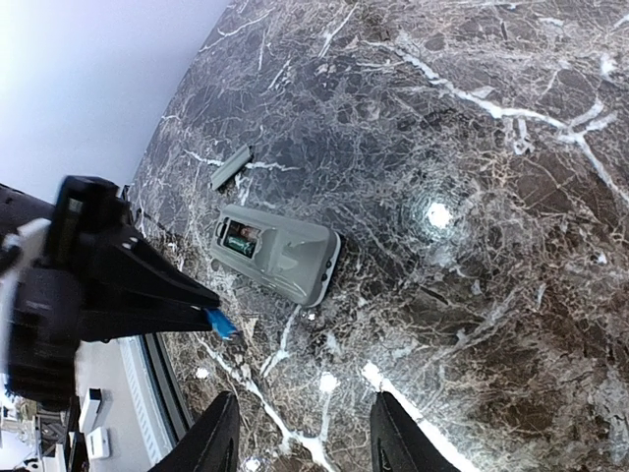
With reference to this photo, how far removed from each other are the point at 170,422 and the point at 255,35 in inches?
19.65

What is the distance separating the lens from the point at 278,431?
0.197m

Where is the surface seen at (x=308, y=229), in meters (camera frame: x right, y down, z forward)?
(0.002, -0.004, 0.204)

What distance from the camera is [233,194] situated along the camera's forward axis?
318mm

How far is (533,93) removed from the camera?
13.7 centimetres

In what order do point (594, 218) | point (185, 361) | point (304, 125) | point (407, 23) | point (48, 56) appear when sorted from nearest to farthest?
point (594, 218), point (407, 23), point (304, 125), point (185, 361), point (48, 56)

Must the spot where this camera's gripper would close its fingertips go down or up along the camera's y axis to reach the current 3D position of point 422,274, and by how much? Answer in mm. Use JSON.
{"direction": "up", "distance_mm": 33}

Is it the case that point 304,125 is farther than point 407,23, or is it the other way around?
point 304,125

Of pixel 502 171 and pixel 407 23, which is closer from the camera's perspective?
pixel 502 171

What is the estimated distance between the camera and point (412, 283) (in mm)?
165

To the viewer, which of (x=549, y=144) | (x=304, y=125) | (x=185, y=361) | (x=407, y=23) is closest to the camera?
(x=549, y=144)

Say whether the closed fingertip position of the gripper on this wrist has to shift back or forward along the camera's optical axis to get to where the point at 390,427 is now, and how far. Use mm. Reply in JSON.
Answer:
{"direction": "back", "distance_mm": 19}

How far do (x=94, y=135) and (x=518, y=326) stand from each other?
2.593ft

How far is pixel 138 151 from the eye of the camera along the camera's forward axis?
68.6 cm

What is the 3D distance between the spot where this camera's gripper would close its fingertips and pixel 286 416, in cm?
12.2

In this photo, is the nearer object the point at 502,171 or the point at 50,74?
the point at 502,171

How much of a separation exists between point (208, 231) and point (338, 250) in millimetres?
179

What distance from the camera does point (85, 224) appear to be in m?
0.147

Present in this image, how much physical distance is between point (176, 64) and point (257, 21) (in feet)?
0.971

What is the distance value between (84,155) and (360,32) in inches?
26.03

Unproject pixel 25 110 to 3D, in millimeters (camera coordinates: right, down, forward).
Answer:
(-593, -267, 507)

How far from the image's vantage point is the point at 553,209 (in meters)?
0.121

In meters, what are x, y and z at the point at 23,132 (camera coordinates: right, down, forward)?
(-0.607, -0.225, 0.524)

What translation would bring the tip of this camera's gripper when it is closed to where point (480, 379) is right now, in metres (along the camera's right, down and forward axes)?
(0.077, 0.011, 0.032)

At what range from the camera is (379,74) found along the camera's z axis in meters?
0.220

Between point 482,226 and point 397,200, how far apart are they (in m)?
0.053

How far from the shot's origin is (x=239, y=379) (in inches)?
9.41
